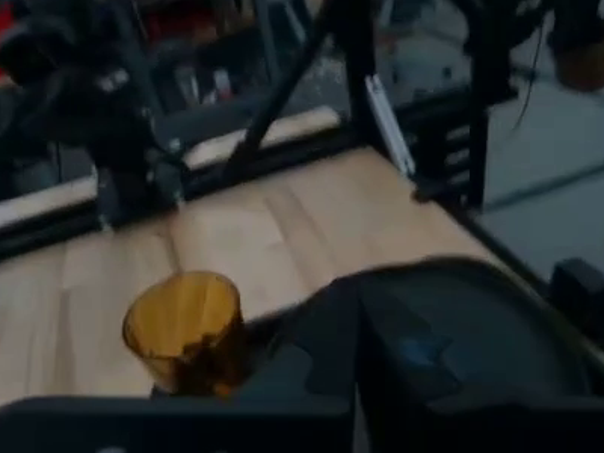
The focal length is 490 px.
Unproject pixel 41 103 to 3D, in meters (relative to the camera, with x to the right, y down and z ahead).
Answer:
(-0.226, -0.107, 0.429)

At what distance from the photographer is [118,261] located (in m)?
0.65

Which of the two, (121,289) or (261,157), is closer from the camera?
(121,289)

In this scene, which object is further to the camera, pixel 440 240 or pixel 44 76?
pixel 440 240

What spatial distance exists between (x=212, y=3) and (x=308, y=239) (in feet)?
8.46

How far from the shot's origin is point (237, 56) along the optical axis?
2649 millimetres

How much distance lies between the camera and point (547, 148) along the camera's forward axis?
260.9cm

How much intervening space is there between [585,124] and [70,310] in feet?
9.77

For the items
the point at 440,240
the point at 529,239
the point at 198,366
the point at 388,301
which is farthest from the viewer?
the point at 529,239

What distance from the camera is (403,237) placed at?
591 millimetres

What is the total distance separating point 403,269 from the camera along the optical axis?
0.51 m

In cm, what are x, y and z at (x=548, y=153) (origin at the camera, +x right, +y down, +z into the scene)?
(132.1, -39.2, 256.4)

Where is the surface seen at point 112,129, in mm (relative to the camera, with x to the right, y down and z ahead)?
(-181, -93, 471)

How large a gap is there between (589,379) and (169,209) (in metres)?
0.57

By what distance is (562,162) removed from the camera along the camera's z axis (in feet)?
8.11

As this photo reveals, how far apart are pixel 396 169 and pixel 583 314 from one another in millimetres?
367

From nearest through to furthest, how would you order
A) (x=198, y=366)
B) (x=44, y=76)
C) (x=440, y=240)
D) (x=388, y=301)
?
(x=388, y=301), (x=198, y=366), (x=44, y=76), (x=440, y=240)

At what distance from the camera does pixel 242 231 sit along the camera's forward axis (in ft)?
2.17

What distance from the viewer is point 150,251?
660mm

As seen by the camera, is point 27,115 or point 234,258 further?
point 234,258

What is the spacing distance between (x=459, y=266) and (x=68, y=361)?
16.48 inches

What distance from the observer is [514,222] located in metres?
2.14

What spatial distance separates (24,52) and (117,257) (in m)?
0.29
